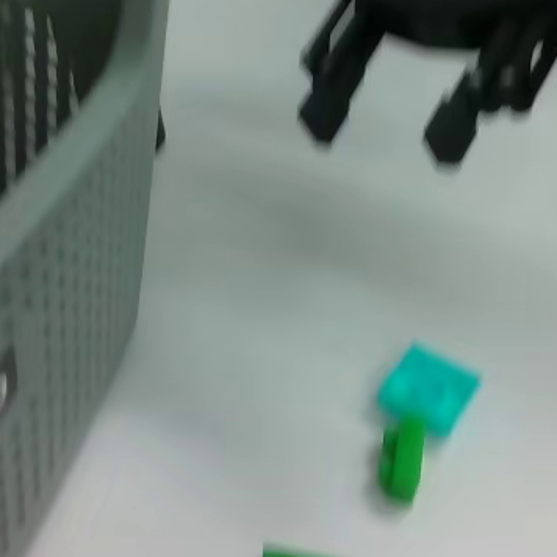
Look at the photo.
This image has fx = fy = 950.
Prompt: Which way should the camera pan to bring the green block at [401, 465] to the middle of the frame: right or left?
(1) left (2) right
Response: 2

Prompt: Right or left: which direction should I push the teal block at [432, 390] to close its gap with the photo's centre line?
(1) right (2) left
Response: 2

